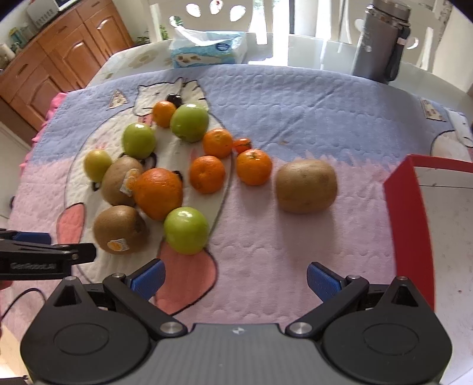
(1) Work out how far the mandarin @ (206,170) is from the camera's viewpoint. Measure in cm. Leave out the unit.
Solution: 22.7
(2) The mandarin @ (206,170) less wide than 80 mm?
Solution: Yes
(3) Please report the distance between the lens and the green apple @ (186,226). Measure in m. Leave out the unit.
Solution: 0.197
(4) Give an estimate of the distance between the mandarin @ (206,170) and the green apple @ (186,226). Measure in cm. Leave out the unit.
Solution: 6.6
